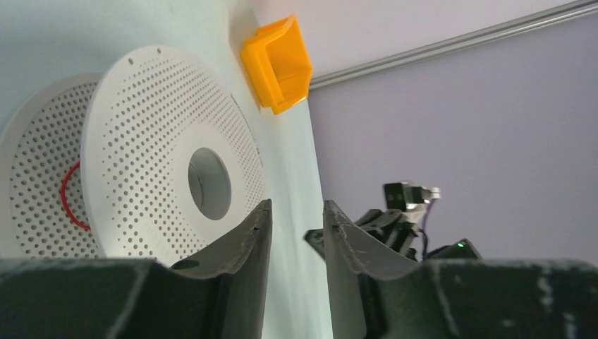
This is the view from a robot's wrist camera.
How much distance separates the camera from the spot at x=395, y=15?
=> 71.1 cm
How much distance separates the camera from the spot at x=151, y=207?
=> 16.0 cm
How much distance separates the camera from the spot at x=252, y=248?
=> 8.8 cm
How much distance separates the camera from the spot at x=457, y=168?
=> 79.5 cm
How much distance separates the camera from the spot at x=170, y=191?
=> 17.6 cm
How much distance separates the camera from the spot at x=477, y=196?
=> 76.9 cm
